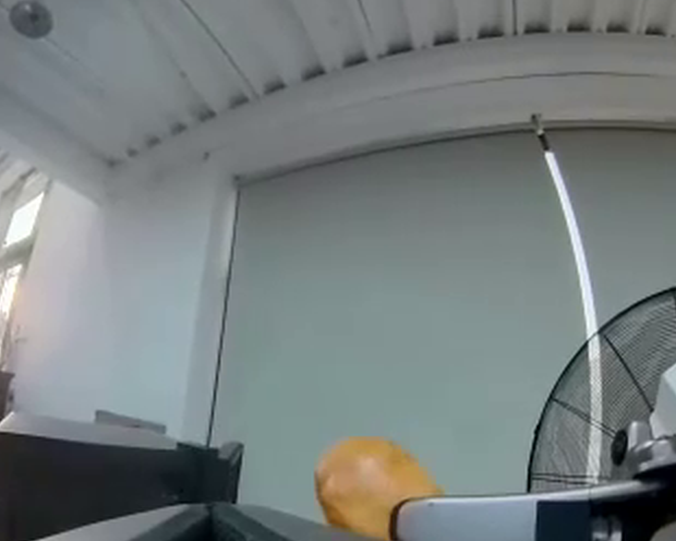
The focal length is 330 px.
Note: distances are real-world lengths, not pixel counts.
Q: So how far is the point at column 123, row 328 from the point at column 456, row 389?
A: Approximately 1.912 metres.
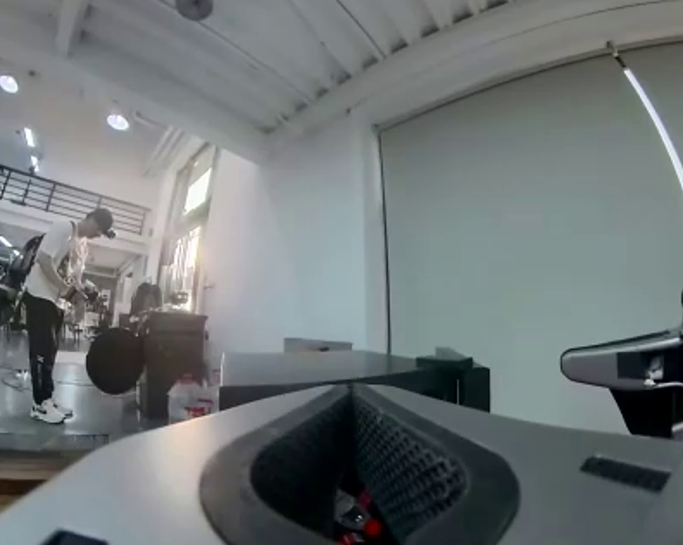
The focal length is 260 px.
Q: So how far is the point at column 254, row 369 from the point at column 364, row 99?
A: Approximately 2.116 metres.
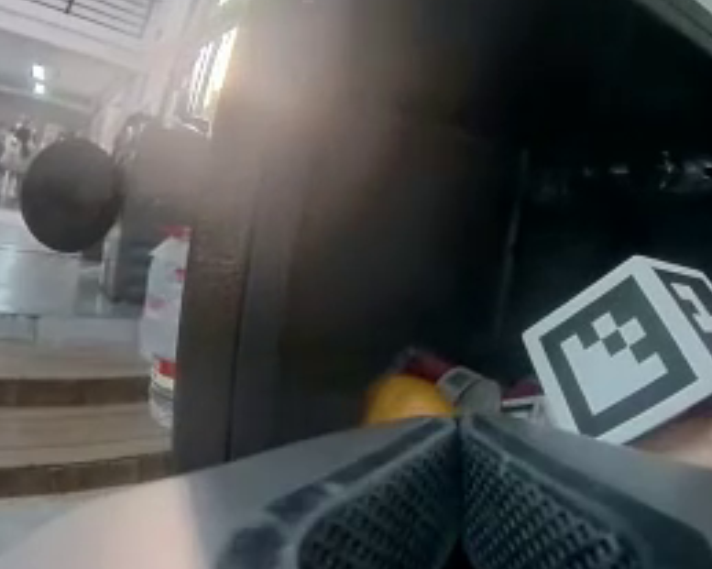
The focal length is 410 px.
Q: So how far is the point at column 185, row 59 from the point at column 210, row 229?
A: Approximately 6.398 metres.
